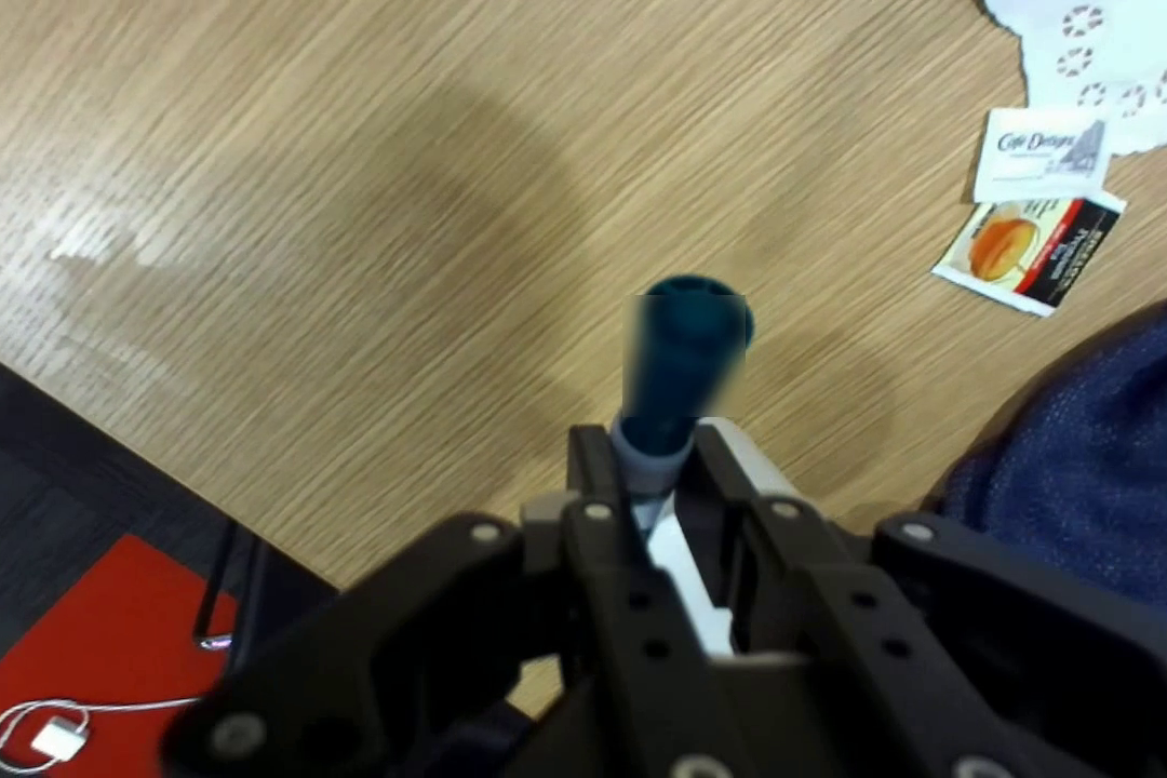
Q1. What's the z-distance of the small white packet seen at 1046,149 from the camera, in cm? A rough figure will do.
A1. 33 centimetres, roughly.

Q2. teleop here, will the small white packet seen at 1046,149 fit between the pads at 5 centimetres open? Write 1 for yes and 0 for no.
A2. 1

